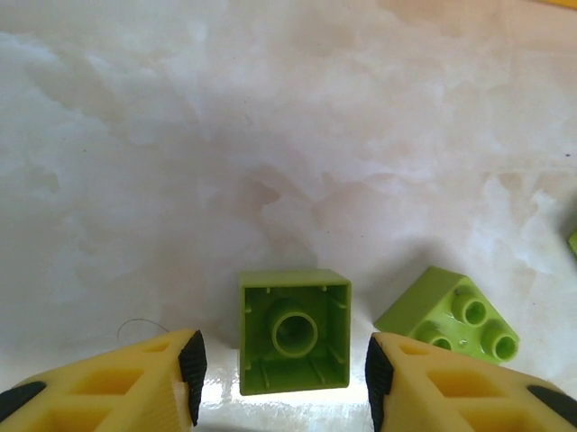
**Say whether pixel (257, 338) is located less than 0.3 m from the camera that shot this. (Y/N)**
Y

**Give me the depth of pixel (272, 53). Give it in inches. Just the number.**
4.6

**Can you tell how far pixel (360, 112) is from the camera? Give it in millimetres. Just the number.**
124

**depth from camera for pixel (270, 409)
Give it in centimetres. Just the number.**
12.3

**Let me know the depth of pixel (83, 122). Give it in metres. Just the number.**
0.109

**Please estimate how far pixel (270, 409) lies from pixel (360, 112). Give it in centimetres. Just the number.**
10.9

